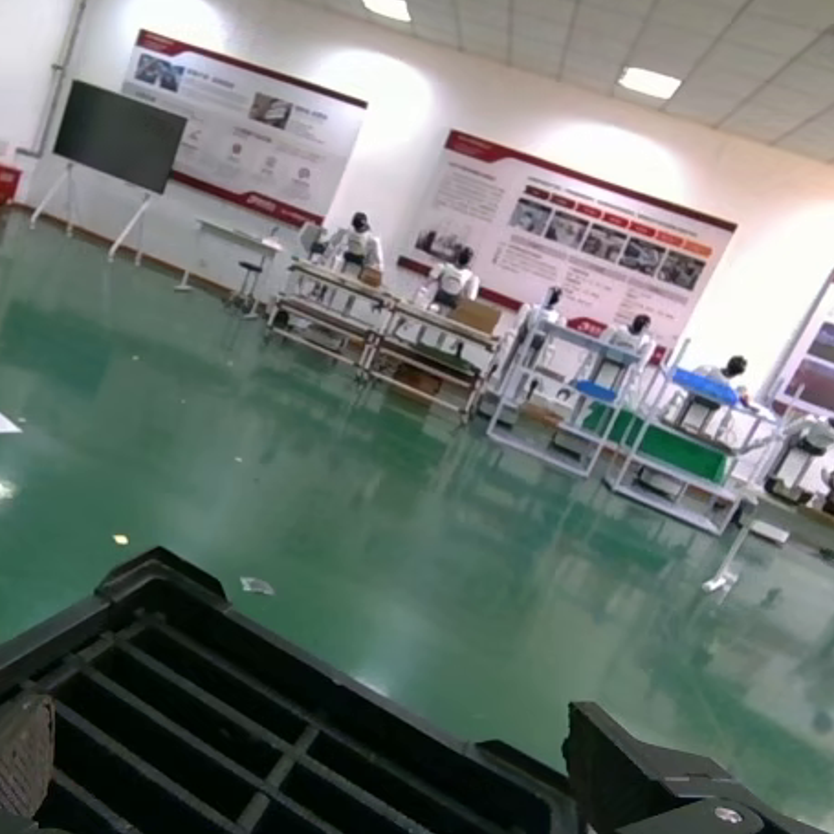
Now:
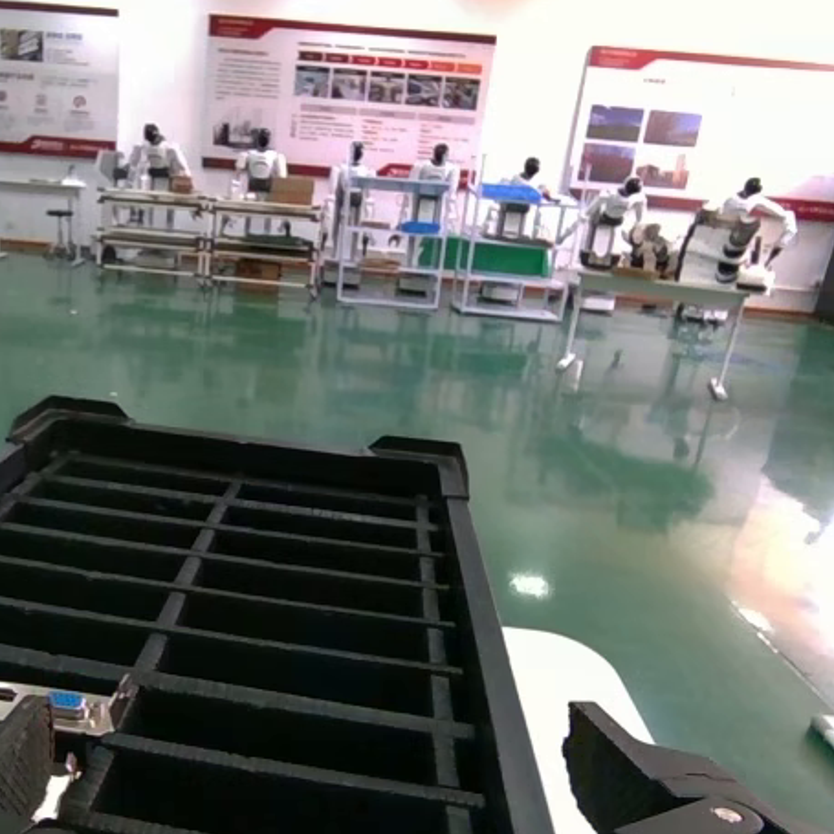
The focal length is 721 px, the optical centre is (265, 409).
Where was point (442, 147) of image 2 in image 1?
[644, 318]
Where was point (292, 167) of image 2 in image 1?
[483, 292]
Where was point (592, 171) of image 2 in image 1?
[805, 390]
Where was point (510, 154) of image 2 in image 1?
[715, 346]
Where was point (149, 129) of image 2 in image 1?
[358, 216]
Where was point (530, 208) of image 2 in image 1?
[721, 407]
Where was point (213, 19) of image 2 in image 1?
[453, 134]
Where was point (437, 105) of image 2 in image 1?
[651, 274]
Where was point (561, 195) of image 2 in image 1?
[761, 405]
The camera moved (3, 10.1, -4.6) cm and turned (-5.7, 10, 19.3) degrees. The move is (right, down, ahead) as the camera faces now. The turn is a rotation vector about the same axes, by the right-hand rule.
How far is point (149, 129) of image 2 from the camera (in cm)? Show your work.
Match in image 1: (358, 216)
Lens distortion: small
With the camera's turn undone = (358, 216) rotated by (5.7, -10, -19.3) degrees = (151, 138)
Disparity in y = 138 - 129 = 9 px, too small to triangulate
Depth ≈ 604.9 cm
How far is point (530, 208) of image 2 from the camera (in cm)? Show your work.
Match in image 1: (721, 407)
Lens distortion: small
With the camera's turn undone = (721, 407) rotated by (5.7, -10, -19.3) degrees = (533, 219)
Disparity in y = 219 - 208 = 11 px
Pixels from centre = 219 - 409 = -190 px
Depth = (focal length * move down - pixels from centre * move ahead) / disparity = (721 * 10.1 - (-190) * (-4.6)) / 11 = (7282.1 - 874) / 11 = 6408.1 / 11 = 582.6 cm
